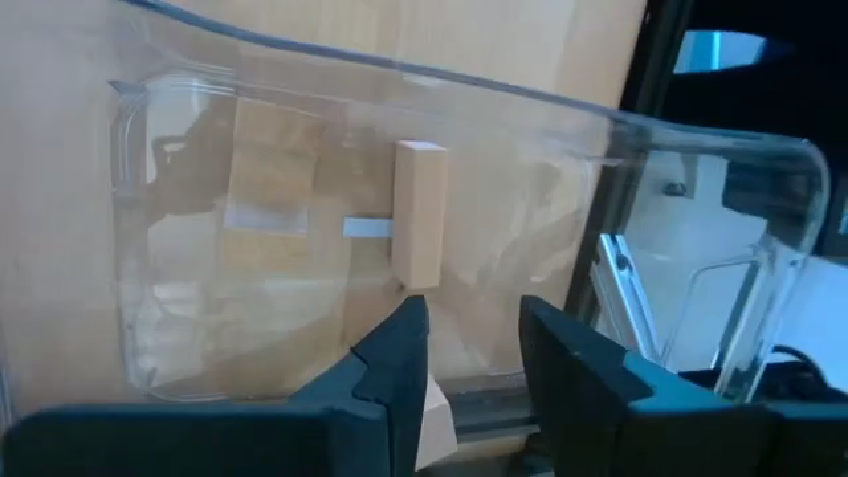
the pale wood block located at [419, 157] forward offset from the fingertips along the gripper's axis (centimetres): 9.7
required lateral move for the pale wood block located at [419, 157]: left
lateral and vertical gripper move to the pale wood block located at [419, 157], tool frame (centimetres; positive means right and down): (-1.4, -2.6)
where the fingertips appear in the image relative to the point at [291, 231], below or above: below
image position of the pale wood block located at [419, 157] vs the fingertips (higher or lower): higher
